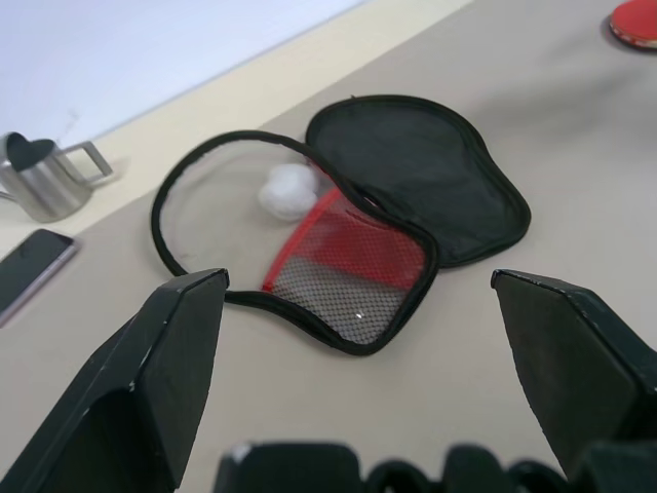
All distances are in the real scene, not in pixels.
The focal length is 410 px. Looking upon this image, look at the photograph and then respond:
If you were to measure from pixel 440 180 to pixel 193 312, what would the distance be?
325mm

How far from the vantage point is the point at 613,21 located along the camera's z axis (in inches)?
18.78

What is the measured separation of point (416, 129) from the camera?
0.414 m

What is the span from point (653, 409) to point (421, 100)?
0.419m

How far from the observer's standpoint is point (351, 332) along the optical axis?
276 millimetres

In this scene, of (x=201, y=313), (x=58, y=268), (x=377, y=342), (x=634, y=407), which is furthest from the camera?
(x=58, y=268)

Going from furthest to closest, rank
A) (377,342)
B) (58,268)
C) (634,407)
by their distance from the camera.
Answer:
(58,268) → (377,342) → (634,407)

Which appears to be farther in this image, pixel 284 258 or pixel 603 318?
pixel 284 258

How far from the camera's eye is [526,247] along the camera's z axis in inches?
12.27

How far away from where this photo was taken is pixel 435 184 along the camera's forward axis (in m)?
0.364

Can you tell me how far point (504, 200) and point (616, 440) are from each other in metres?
0.308

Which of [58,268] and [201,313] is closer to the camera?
[201,313]

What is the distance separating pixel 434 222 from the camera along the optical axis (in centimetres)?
33.7

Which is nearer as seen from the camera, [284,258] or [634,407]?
[634,407]

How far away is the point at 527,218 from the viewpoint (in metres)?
0.323

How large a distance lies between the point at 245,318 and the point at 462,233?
185mm

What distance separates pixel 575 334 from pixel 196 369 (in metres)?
0.071

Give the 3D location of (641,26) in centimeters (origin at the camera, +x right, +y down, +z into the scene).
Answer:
(36.2, -25.8, 45.8)

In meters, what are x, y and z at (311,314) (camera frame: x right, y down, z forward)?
(-0.012, 0.046, 0.283)

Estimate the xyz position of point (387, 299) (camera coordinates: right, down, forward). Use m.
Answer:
(0.042, 0.036, 0.288)

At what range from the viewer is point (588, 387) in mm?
68

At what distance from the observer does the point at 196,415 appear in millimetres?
77
